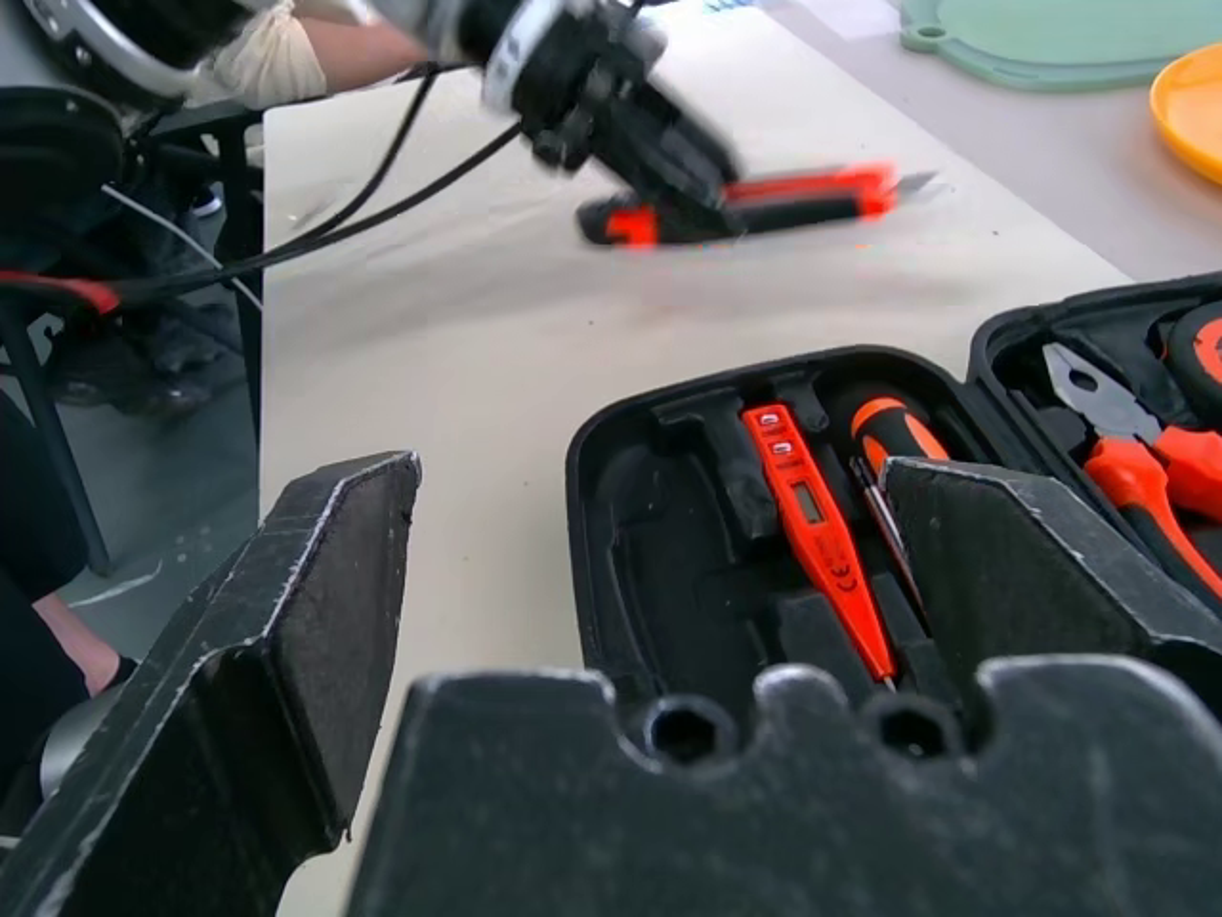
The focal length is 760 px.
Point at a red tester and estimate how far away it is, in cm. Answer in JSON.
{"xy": [814, 535], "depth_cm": 23.1}
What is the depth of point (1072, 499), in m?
0.073
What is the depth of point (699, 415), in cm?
26.9
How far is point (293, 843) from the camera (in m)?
0.064
